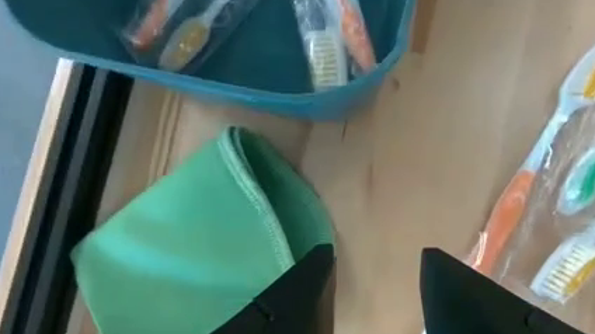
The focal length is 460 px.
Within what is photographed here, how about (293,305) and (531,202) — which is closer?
(293,305)

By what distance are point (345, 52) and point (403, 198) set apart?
70 mm

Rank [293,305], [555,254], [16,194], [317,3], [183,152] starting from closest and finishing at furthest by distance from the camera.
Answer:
[293,305]
[555,254]
[317,3]
[183,152]
[16,194]

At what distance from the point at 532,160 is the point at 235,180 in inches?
5.18

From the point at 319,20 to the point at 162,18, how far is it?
0.069 m

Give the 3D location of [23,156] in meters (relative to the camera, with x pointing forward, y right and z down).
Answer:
(1.237, -0.703, -0.025)

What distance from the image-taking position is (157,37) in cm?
20.9

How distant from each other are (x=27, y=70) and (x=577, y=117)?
1.385 metres

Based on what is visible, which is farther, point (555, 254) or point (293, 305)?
point (555, 254)

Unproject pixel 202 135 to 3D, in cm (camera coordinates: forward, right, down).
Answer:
(22.8, -4.5, -1.5)

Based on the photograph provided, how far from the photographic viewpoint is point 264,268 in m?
0.194

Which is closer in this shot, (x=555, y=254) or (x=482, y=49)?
(x=555, y=254)

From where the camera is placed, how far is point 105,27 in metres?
0.199

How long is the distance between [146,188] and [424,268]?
16.9cm

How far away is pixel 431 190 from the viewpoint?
8.02 inches

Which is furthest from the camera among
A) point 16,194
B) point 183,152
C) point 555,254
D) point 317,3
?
point 16,194

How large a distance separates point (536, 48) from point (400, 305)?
134mm

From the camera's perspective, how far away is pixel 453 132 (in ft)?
0.674

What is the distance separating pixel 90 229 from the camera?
229 millimetres

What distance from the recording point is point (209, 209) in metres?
0.202

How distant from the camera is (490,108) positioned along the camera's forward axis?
20.3 cm

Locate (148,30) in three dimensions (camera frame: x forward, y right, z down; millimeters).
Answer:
(208, -64, -59)

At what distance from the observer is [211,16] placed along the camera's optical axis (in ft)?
0.718
